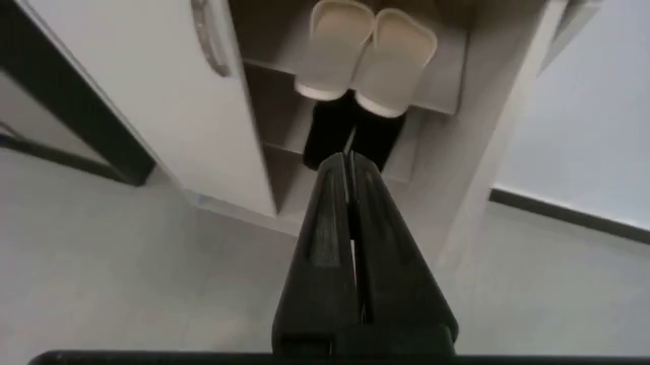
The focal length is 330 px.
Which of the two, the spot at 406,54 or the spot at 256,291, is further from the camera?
The spot at 256,291
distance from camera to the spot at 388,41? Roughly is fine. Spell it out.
Eighteen inches
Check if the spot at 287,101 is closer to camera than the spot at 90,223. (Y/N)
Y
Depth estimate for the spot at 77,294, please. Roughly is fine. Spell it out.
Thirty-six inches
